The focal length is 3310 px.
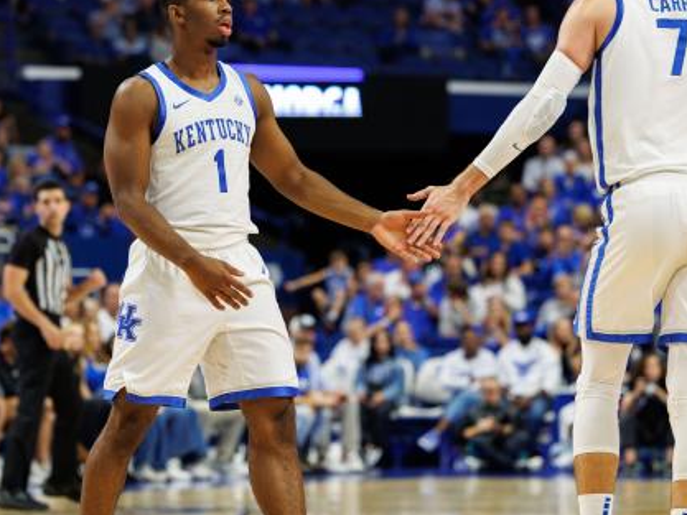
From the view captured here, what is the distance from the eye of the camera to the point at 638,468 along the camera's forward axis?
32.2 metres

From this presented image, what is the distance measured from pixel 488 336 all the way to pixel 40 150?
8.45 meters

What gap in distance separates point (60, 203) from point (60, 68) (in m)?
24.2

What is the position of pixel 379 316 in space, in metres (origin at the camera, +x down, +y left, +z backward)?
(0.68, -0.42, -38.03)

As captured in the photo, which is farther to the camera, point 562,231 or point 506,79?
point 506,79

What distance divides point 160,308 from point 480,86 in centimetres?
3657

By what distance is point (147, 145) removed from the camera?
11266 mm

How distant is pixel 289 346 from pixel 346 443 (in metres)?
23.0

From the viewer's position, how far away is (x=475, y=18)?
51.9 m

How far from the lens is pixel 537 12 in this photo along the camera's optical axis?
52.5m

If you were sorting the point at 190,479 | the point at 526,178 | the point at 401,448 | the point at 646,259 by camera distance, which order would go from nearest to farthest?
the point at 646,259 → the point at 190,479 → the point at 401,448 → the point at 526,178

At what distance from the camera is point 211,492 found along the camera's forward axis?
2660cm

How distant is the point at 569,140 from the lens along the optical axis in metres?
47.4

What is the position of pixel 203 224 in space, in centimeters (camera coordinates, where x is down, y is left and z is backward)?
(-11, 48, -1137)

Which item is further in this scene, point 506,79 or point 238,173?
point 506,79

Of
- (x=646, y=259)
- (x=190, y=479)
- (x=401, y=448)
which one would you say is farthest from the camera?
(x=401, y=448)

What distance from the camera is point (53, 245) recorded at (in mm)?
21702

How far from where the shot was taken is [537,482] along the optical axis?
94.6 ft

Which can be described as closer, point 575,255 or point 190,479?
point 190,479

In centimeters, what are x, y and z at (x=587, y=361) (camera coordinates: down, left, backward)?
(36, -84, -1138)

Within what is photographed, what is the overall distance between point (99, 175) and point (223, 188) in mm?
34533

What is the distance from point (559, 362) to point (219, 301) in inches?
927

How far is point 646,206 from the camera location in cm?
1105
